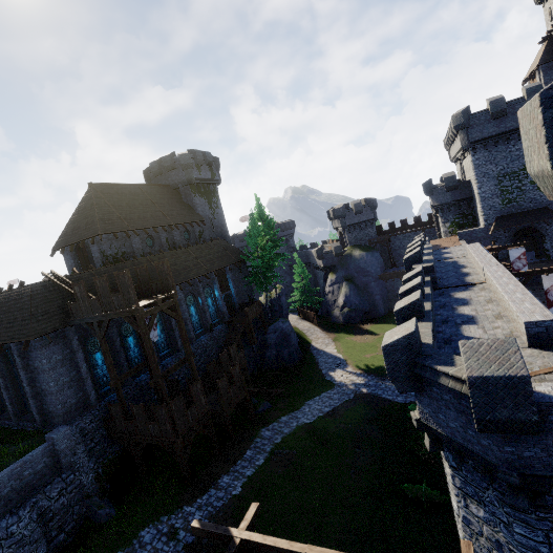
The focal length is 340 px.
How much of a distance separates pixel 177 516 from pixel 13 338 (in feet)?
47.3

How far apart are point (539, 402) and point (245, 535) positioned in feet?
29.7

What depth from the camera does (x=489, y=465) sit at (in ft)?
34.8

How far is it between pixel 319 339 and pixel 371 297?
36.7 ft

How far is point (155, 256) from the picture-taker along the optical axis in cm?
3155

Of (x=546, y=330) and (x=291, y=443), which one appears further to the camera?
(x=291, y=443)

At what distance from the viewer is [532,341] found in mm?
12942

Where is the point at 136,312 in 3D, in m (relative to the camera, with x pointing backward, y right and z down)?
(-18.41, -7.85, 1.97)

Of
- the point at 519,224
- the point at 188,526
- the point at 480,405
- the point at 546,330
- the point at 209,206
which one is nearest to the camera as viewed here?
the point at 480,405

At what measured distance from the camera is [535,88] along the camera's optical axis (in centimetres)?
3358

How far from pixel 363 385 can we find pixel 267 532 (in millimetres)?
17793

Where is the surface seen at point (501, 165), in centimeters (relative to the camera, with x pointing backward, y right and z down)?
(-3681, 2371, -1189)

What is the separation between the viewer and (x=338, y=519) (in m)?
19.1

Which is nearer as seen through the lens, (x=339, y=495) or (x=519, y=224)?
(x=339, y=495)

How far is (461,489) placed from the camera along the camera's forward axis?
500 inches

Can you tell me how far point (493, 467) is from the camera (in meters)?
10.5

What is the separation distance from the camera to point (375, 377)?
112 feet

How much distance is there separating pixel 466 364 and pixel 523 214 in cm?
3556

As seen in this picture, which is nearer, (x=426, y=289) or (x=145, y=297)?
(x=426, y=289)

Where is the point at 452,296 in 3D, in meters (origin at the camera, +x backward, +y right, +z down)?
(-20.96, 10.54, 1.15)

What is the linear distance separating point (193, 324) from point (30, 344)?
1459 centimetres

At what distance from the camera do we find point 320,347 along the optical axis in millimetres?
44832

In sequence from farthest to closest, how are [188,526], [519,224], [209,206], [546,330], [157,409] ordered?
[209,206], [519,224], [157,409], [188,526], [546,330]
